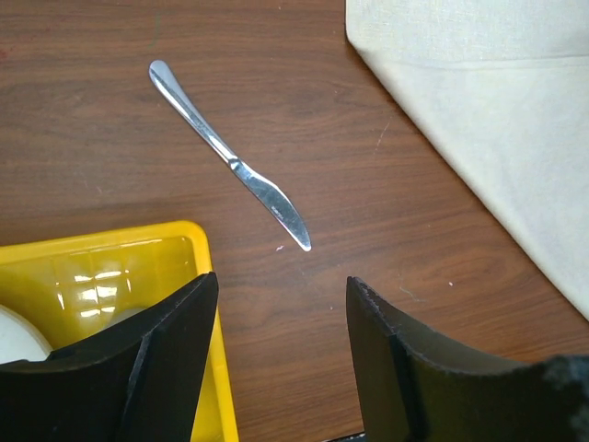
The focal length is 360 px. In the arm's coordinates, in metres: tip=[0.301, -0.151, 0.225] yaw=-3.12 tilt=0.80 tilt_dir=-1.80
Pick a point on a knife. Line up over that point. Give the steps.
Knife: pixel (260, 186)
Spot straight below the gripper: (236, 234)
Error right in the picture ≈ 0.024 m
Error up in the picture ≈ 0.046 m
Picture right, in the arm's axes = (cos(yaw), sin(yaw)) = (cos(-3.12), sin(-3.12)) = (-1.000, -0.022)
Picture up, in the arm's axes = (-sin(yaw), cos(yaw)) = (0.022, -1.000)
Move = error right × picture right + error up × picture up = 0.024 × (-1.000, -0.022) + 0.046 × (0.022, -1.000) = (-0.023, -0.047) m
Target = tip + move = (0.301, -0.151) + (-0.023, -0.047) = (0.278, -0.198) m
Distance to move = √((-0.023)² + (-0.047)²) = 0.052 m
Lined up to begin with (within 0.02 m)? 0.052 ≥ 0.02, so no
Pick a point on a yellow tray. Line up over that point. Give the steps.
Yellow tray: pixel (80, 280)
Spot straight below the gripper: (236, 234)
Error right in the picture ≈ -0.138 m
Error up in the picture ≈ -0.038 m
Picture right, in the arm's axes = (cos(yaw), sin(yaw)) = (cos(-3.12), sin(-3.12)) = (-1.000, -0.022)
Picture up, in the arm's axes = (-sin(yaw), cos(yaw)) = (0.022, -1.000)
Move = error right × picture right + error up × picture up = -0.138 × (-1.000, -0.022) + (-0.038) × (0.022, -1.000) = (0.137, 0.041) m
Target = tip + move = (0.301, -0.151) + (0.137, 0.041) = (0.438, -0.110) m
Distance to move = √(0.137² + 0.041²) = 0.143 m
Lined up to begin with (within 0.02 m)? 0.143 ≥ 0.02, so no
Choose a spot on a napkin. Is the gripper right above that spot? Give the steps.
Napkin: pixel (488, 74)
Spot straight below the gripper: (236, 234)
Error right in the picture ≈ 0.287 m
Error up in the picture ≈ 0.179 m
Picture right, in the arm's axes = (cos(yaw), sin(yaw)) = (cos(-3.12), sin(-3.12)) = (-1.000, -0.022)
Picture up, in the arm's axes = (-sin(yaw), cos(yaw)) = (0.022, -1.000)
Move = error right × picture right + error up × picture up = 0.287 × (-1.000, -0.022) + 0.179 × (0.022, -1.000) = (-0.283, -0.185) m
Target = tip + move = (0.301, -0.151) + (-0.283, -0.185) = (0.018, -0.336) m
Distance to move = √((-0.283)² + (-0.185)²) = 0.338 m
Lined up (within 0.02 m)? 0.338 ≥ 0.02, so no
